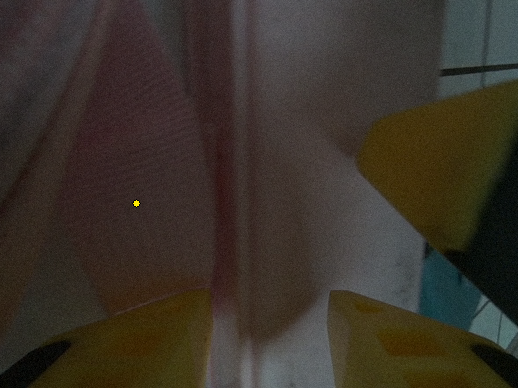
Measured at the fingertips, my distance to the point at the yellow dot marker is 4.5 centimeters.
